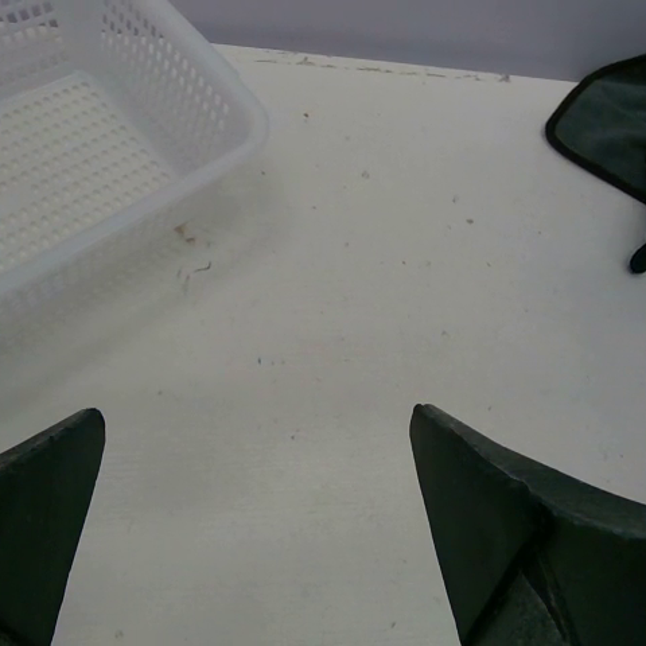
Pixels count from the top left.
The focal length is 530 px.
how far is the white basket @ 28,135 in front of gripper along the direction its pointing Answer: The white basket @ 28,135 is 34 centimetres ahead.
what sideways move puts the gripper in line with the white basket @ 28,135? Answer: 21 centimetres left, more or less.
